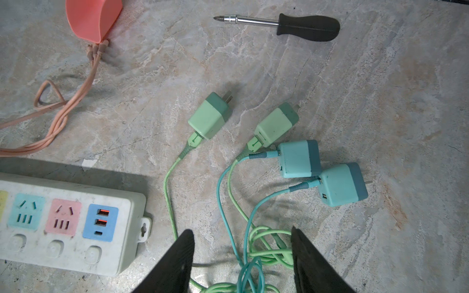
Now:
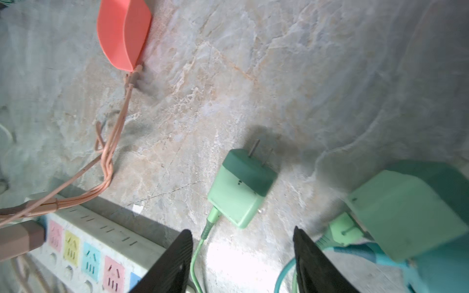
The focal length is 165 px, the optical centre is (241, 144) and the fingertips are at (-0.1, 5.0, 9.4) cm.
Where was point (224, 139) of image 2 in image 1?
[183, 102]
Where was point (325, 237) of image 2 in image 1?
[244, 152]
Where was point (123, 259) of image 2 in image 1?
[80, 195]
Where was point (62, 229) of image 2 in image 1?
out of view
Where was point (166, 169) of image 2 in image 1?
[127, 125]
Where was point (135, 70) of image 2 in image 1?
[102, 43]
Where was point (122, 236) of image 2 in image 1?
[71, 184]
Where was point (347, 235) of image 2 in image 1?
[254, 145]
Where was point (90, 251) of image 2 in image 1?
[28, 200]
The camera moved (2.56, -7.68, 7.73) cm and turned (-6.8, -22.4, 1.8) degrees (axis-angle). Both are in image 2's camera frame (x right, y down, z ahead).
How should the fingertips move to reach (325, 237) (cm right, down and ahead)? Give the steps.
In image 1: (244, 152)
Lens distortion: small
With the camera's turn undone = (244, 152) rotated by (6.8, 22.4, -1.8) degrees = (313, 131)
Shift in y = 131 − 237 = -106 px
Pixels from centre = 131 − 144 = -13 px
Depth = (focal length × move down − pixels from centre × move ahead) ÷ shift = (165 × (-7.68) − (-13) × 7.73) ÷ (-106) = (-1267.2 − (-100.49)) ÷ (-106) = -1166.71 ÷ (-106) = 11.0 cm
Right of the camera ≈ 5.6 cm
Down from the camera ≈ 5.9 cm
From the fingertips = (right, down, depth) − fingertips = (5.6, 5.9, 11.0) − (-0.1, 5.0, 9.4) = (5.7, 0.9, 1.6) cm
Between the fingers? no
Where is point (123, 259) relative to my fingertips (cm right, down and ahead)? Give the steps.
In image 1: (80, 195)
Lens distortion: small
With the camera's turn undone = (80, 195) rotated by (6.8, 22.4, -1.8) degrees = (178, 168)
Shift in y = 168 − 259 = -91 px
Pixels from centre = 168 − 144 = 24 px
Depth = (focal length × move down − pixels from centre × move ahead) ÷ shift = (165 × (-7.68) − 24 × 7.73) ÷ (-91) = (-1267.2 − 185.52) ÷ (-91) = -1452.72 ÷ (-91) = 16.0 cm
Right of the camera ≈ -11.5 cm
Down from the camera ≈ 10.5 cm
From the fingertips = (right, down, depth) − fingertips = (-11.5, 10.5, 16.0) − (-0.1, 5.0, 9.4) = (-11.4, 5.5, 6.6) cm
Between the fingers? no
